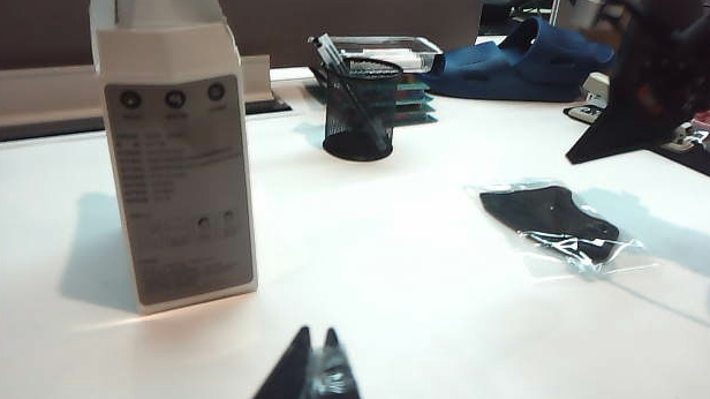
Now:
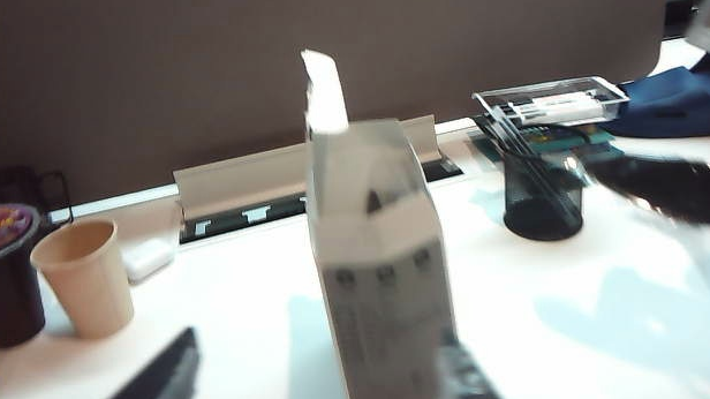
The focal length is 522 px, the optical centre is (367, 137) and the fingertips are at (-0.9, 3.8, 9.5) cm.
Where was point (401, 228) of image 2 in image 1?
[195, 52]
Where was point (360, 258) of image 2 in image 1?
[147, 80]
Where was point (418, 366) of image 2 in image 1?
[208, 209]
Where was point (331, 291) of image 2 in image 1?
[113, 114]
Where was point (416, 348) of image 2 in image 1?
[206, 189]
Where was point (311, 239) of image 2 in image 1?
[95, 52]
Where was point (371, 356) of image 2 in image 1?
[156, 195]
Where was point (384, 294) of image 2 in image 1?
[172, 123]
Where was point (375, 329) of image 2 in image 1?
[161, 163]
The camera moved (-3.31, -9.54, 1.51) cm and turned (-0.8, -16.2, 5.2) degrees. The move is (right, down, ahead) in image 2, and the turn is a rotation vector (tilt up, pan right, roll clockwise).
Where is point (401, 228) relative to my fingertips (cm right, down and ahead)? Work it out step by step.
Match in image 1: (195, 52)
Lens distortion: small
Without the rotation = (195, 52) rotated by (0.8, 16.2, -5.2) degrees = (341, 58)
Parallax in y = 58 − 228 = -170 px
Pixels from centre = 58 − 137 = -79 px
Depth = (focal length × move down − pixels from centre × move ahead) / parallax = (522 × (-9.54) − (-79) × 1.51) / (-170) = (-4979.88 − (-119.29)) / (-170) = -4860.59 / (-170) = 28.6 cm
Right of the camera = (x − centre x) × depth / focal length = (401 − 367) × 28.6 / 522 = 1.9 cm
Down from the camera = (y − centre y) × depth / focal length = (228 − 137) × 28.6 / 522 = 5.0 cm
From the fingertips = (right, down, depth) − fingertips = (1.9, 5.0, 28.6) − (-0.9, 3.8, 9.5) = (2.8, 1.2, 19.1) cm
Is that point where the fingertips would close? no
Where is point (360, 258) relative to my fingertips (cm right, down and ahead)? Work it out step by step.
Match in image 1: (147, 80)
Lens distortion: small
Without the rotation = (147, 80) rotated by (0.8, 16.2, -5.2) degrees = (302, 89)
Parallax in y = 89 − 258 = -169 px
Pixels from centre = 89 − 137 = -48 px
Depth = (focal length × move down − pixels from centre × move ahead) / parallax = (522 × (-9.54) − (-48) × 1.51) / (-169) = (-4979.88 − (-72.48)) / (-169) = -4907.4 / (-169) = 29.0 cm
Right of the camera = (x − centre x) × depth / focal length = (360 − 367) × 29.0 / 522 = -0.4 cm
Down from the camera = (y − centre y) × depth / focal length = (258 − 137) × 29.0 / 522 = 6.7 cm
From the fingertips = (right, down, depth) − fingertips = (-0.4, 6.7, 29.0) − (-0.9, 3.8, 9.5) = (0.5, 2.9, 19.5) cm
Is that point where the fingertips would close? no
